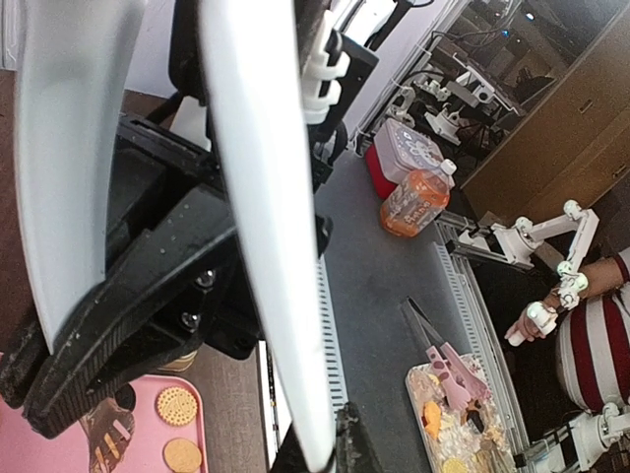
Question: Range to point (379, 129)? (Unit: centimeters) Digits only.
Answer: 80.2

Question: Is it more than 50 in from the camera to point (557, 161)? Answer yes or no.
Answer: Yes.

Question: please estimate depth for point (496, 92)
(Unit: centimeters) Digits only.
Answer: 57.5

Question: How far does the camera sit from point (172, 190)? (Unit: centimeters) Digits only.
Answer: 9.9

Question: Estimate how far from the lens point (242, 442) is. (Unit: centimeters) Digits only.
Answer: 34.7

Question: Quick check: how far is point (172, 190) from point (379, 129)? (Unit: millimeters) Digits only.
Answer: 780

